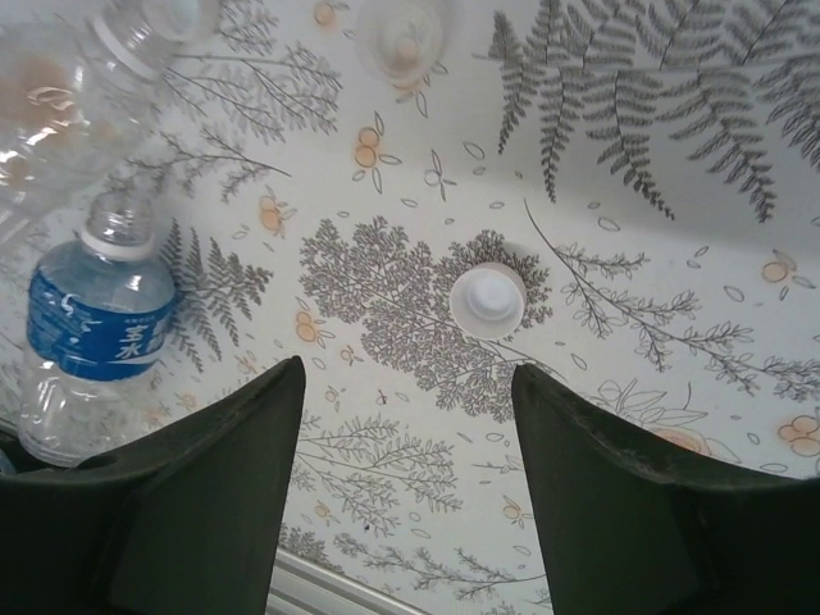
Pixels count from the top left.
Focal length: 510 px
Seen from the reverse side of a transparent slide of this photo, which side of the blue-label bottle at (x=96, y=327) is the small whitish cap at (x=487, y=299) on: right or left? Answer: Left
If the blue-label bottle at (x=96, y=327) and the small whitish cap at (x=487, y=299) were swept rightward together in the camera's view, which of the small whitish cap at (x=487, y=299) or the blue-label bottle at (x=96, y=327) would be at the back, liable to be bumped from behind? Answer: The blue-label bottle
